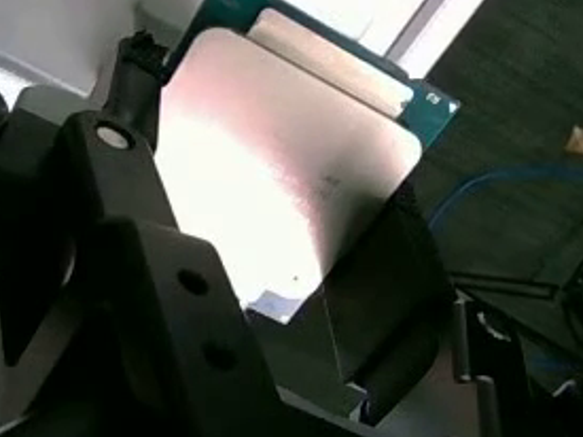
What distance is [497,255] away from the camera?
4.899ft

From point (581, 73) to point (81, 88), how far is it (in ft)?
3.630

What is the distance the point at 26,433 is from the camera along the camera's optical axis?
7.3 centimetres

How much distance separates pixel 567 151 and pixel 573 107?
7.9 cm

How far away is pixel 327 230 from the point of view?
15.7 cm

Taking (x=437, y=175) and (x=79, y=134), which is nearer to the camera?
(x=79, y=134)

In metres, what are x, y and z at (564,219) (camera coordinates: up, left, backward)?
(-0.001, -0.450, -1.461)

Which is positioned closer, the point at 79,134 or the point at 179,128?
the point at 79,134

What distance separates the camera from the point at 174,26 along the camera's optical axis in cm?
34.4

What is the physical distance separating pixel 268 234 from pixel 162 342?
0.253ft

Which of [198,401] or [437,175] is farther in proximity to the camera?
[437,175]

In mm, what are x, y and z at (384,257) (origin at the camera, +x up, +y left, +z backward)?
(-7, -16, -150)

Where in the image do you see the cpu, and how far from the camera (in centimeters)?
(306, 162), 15.3 centimeters

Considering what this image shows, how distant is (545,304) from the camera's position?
145.9 centimetres

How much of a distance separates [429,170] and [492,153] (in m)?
0.102

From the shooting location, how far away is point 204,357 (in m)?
0.080

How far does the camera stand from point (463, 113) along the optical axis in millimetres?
1349

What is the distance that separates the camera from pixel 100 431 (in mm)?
76
